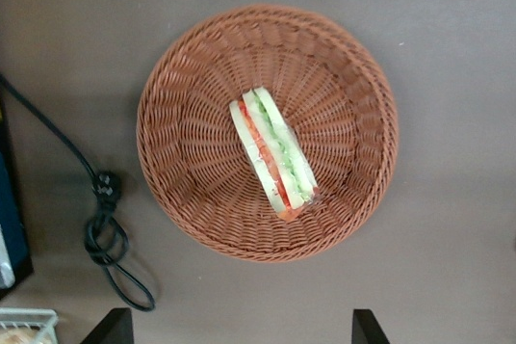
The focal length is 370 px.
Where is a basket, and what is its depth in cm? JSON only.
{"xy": [179, 131], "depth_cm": 46.2}
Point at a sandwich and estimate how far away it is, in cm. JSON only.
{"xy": [272, 152], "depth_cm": 38.6}
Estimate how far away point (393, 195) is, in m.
0.49
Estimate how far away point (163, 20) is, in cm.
42.4
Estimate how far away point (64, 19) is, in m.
0.43
